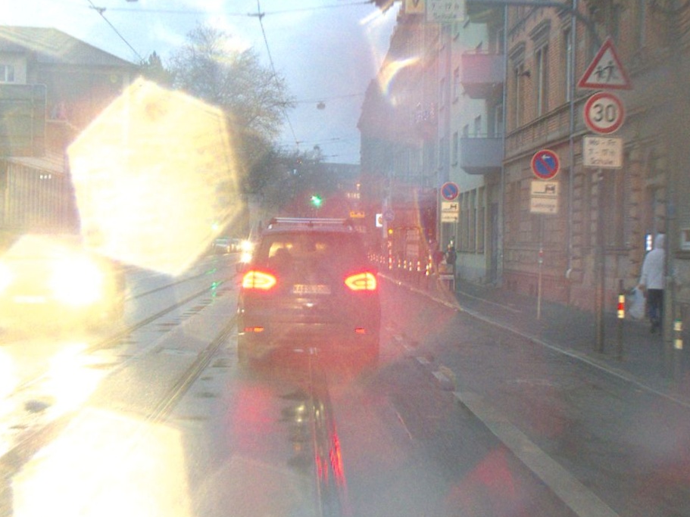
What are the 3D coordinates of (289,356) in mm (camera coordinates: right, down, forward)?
(-671, 1123, 14734)

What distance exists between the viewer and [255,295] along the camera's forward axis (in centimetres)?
1472

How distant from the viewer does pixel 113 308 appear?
20.3 m

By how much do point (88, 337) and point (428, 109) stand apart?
262 inches

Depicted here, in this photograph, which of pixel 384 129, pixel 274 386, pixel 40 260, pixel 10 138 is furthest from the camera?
pixel 10 138

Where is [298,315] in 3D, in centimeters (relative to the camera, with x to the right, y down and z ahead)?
(-57, 66, 1474)

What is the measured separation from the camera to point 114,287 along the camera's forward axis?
20521 mm

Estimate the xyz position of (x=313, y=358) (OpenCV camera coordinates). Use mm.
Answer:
(-381, 1148, 14748)

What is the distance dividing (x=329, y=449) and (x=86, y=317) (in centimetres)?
693

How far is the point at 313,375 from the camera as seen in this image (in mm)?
14801

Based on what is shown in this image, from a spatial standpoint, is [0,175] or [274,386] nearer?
[274,386]

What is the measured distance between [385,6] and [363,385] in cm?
598

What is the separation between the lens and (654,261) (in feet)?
68.9

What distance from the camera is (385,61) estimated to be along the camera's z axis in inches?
712

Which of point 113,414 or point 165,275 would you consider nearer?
point 113,414

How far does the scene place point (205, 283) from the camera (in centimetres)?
1464

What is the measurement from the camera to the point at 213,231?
14723mm

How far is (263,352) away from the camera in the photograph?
1466 centimetres

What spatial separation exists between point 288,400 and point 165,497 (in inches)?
288

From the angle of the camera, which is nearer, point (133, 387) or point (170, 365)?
point (133, 387)

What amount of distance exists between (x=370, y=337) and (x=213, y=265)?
206 cm

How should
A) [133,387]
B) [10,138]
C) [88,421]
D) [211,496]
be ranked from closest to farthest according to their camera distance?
[211,496] → [88,421] → [133,387] → [10,138]

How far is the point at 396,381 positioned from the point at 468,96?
5.19 metres
